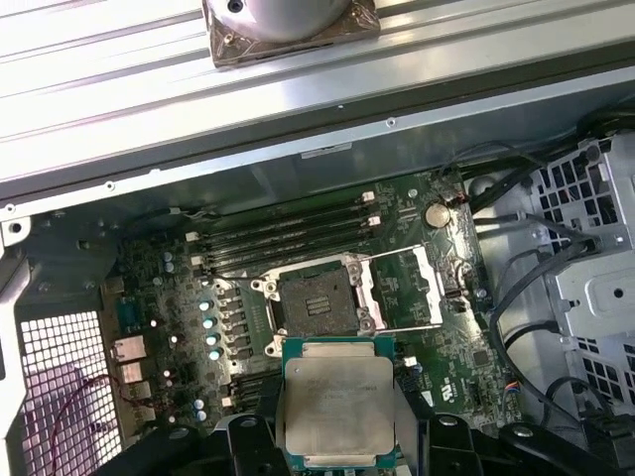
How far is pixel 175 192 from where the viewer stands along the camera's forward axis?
0.833 ft

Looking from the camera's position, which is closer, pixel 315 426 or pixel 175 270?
pixel 315 426

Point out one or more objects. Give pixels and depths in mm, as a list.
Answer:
- cpu cover (407, 288): 328 mm
- round coin battery (434, 212): 327 mm

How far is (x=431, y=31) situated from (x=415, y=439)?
14.37 inches

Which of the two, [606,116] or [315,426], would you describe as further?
[606,116]

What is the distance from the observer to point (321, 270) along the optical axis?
1.077ft

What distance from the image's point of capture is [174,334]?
1.072ft

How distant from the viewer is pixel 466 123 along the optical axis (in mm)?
213

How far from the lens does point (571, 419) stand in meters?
0.295

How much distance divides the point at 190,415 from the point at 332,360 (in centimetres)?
21.9

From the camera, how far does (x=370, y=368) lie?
0.510ft

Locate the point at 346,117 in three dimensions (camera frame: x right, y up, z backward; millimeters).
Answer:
(15, 59, -187)

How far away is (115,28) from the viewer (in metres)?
0.373

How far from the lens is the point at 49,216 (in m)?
0.220

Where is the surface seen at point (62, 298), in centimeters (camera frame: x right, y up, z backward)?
(-16.4, -3.7, -25.2)

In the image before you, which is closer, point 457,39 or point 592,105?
point 592,105

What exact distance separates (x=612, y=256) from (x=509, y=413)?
0.152 meters

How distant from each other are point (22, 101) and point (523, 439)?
1.494ft
